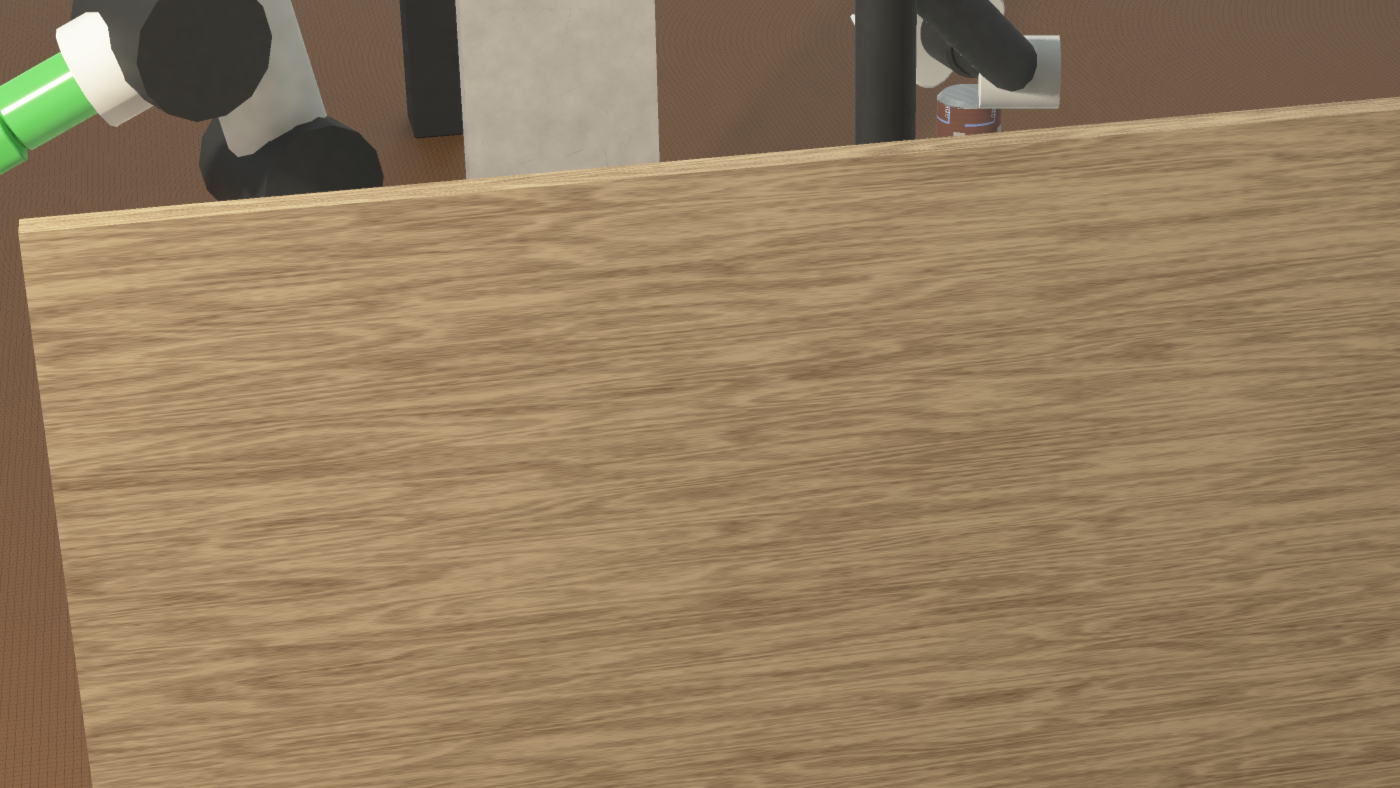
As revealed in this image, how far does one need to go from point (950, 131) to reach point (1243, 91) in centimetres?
335.3

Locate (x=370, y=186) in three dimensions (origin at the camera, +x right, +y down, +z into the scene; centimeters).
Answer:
(-25.9, -16.3, 221.1)

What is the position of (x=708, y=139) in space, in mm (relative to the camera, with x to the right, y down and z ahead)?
(16, -484, 5348)

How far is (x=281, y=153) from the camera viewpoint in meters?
2.155

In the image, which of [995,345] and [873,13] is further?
[873,13]

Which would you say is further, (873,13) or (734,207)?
(873,13)

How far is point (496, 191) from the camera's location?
1.447m

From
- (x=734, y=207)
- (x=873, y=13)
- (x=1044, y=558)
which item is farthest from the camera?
(x=873, y=13)

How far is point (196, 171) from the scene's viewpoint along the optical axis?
17.232 feet

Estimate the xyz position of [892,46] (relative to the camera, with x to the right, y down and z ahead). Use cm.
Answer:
(12.2, -22.1, 178.9)

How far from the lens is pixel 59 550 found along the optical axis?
12.766 feet

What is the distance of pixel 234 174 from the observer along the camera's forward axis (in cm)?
219.8

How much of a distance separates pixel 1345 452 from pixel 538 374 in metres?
0.473

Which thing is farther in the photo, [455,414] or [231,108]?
[231,108]

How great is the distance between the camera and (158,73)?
77.52 inches

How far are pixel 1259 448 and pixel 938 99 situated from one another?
777mm

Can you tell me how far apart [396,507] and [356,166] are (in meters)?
0.735

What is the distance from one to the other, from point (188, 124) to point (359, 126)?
340mm

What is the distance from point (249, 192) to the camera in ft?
7.149

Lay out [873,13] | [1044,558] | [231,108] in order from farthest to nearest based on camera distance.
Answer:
[231,108] > [873,13] > [1044,558]

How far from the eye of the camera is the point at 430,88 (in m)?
5.350

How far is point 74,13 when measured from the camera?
2035 millimetres

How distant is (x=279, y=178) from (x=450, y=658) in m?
0.706
